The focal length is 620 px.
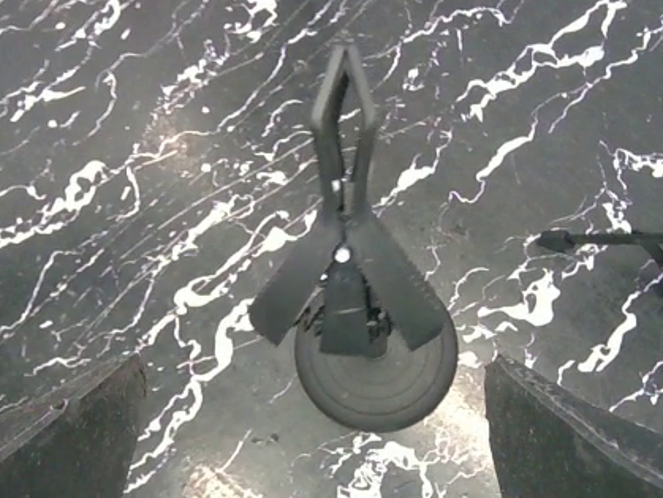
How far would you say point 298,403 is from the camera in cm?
41.7

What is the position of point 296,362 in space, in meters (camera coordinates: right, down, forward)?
(-0.024, 0.078, 0.419)

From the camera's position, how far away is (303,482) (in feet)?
1.319

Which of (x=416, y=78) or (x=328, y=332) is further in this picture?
(x=416, y=78)

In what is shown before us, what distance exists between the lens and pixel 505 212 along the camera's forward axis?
0.444 metres

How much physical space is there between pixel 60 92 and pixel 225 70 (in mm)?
137

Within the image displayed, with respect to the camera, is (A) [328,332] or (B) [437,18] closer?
(A) [328,332]

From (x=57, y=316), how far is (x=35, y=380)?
48 mm

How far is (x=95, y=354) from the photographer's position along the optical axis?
0.440 meters

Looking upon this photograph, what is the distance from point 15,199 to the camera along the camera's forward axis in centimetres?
48.1

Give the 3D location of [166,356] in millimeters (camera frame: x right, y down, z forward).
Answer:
(-117, 77, 435)

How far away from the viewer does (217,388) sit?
1.395 feet

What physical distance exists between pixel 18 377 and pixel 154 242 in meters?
0.139

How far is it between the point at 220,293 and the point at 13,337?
159mm

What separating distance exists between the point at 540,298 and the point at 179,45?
341 mm

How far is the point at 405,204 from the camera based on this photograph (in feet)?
1.483

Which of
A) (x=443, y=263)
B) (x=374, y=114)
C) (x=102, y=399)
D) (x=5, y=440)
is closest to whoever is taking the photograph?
(x=5, y=440)

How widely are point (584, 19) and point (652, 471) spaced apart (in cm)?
47.7

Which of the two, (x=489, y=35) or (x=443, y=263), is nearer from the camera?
(x=443, y=263)

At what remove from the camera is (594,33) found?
0.478m

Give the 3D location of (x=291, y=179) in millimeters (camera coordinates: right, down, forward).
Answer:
(-30, -51, 466)

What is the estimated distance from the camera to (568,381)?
0.407 meters

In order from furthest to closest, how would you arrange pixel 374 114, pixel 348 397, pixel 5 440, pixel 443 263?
pixel 443 263 → pixel 348 397 → pixel 374 114 → pixel 5 440
